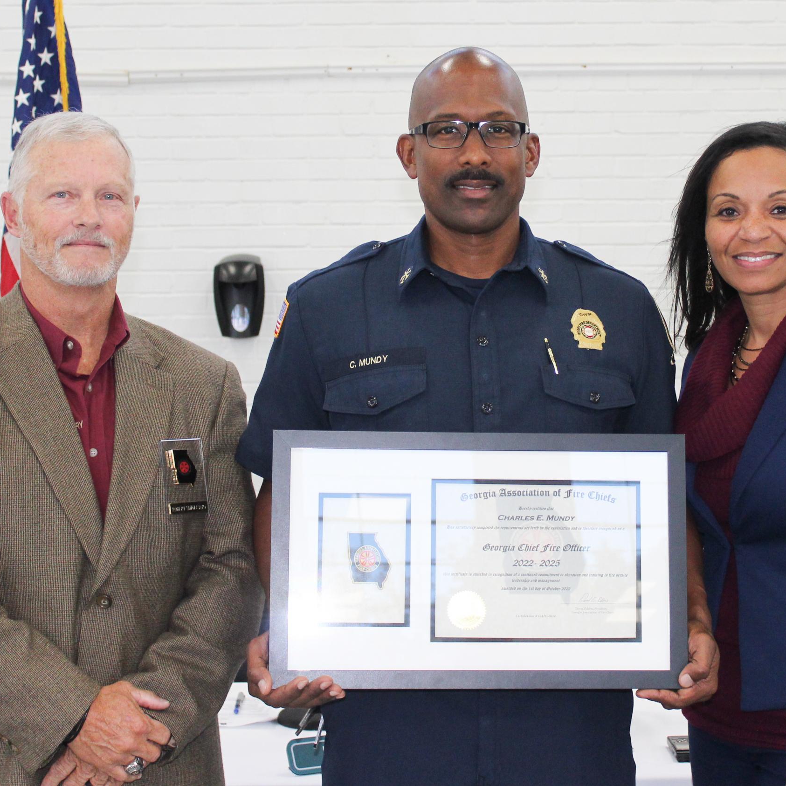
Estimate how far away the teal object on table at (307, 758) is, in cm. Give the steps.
Edge pixels: (305, 736), (305, 775)
Actual size ≈ 8.4 cm
Size in the image = 775 - 736 = 39 px
Focal length ≈ 930 px
Distance from the camera = focal length · actual size / size in the image = 930 · 8.4 / 39 = 200.3 cm
